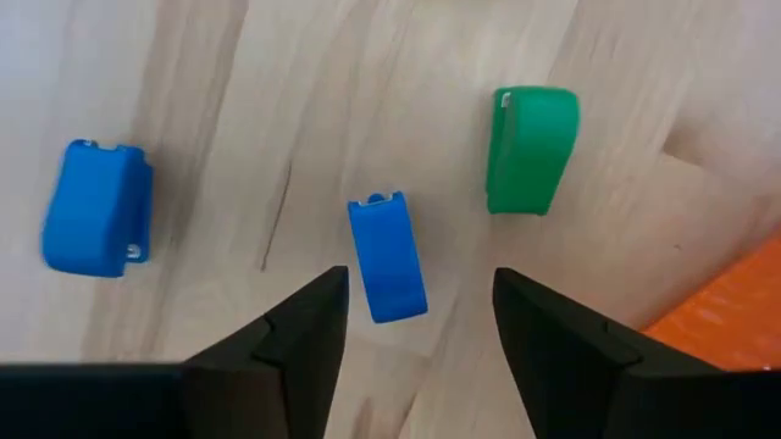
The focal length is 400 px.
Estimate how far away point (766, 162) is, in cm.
13.3
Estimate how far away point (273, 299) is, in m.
0.136
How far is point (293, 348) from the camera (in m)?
0.063
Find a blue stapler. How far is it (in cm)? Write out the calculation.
Location: (99, 215)
Edges: (91, 274), (106, 151)
Size in pixels = √((106 - 91)² + (274 - 151)²) = 124 px
Actual size ≈ 3.4 cm
Distance from the camera = focal length × actual size / size in pixels = 400 × 3.4 / 124 = 11.0 cm
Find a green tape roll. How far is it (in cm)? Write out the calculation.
Location: (535, 110)
Edges: (526, 212), (539, 87)
Size in pixels = √((539 - 526)² + (212 - 87)²) = 126 px
Actual size ≈ 3.5 cm
Distance from the camera = focal length × actual size / size in pixels = 400 × 3.5 / 126 = 11.1 cm
